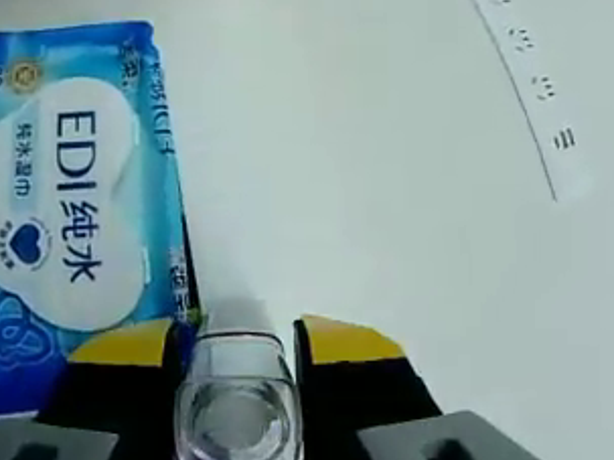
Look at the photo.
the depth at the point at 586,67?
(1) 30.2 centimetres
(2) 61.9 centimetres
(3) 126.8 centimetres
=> (1)
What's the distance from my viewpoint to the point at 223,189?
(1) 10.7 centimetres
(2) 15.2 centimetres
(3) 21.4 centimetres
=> (3)
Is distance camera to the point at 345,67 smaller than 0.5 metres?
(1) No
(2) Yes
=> (2)
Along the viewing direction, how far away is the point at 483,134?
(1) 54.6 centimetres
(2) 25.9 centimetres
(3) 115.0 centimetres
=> (2)
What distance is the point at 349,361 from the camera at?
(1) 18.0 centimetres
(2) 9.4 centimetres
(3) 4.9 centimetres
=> (2)
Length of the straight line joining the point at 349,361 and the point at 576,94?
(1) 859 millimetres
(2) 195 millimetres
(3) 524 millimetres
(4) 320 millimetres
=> (4)
